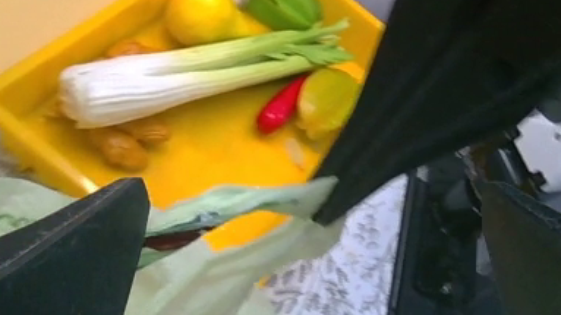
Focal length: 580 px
Input: Judging by the photo, is the yellow tray @ (217, 147) more to the left or more to the right than the lemon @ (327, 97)? Return JSON.
Output: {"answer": "left"}
Input: Down or up: in the picture, where is the yellow pepper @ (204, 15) compared with the yellow tray @ (217, 147)? Return JSON.
Output: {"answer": "up"}
Input: So if the yellow pepper @ (204, 15) were to go to where the lemon @ (327, 97) is, what's that move in the camera's left/right, up/down and forward/back? (in centimetres) Use signs: + is right and up and forward. Return JSON.
Output: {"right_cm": 11.6, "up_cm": -7.5, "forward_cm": 3.6}
